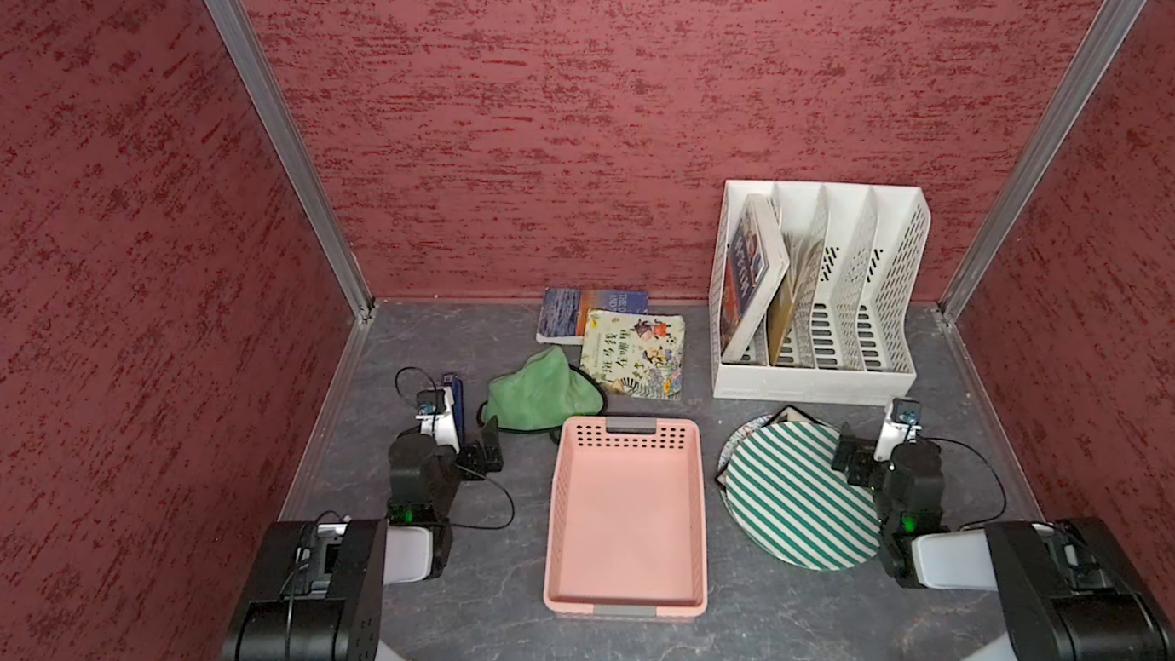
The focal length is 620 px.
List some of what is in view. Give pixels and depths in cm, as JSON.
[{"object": "white spined book", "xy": [758, 264], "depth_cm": 95.5}, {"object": "yellow cover comic book", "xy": [794, 296], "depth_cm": 92.2}, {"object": "white file organiser", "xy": [816, 292], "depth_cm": 105.2}]
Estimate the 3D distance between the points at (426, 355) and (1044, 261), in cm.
107.3
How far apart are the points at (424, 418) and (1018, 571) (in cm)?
66.6
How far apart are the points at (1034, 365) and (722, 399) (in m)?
0.519
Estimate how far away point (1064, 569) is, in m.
0.528
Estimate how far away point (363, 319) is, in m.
1.255
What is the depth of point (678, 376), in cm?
110.8
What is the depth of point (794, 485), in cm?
95.3
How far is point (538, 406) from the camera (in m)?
1.030
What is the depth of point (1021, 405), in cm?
107.0
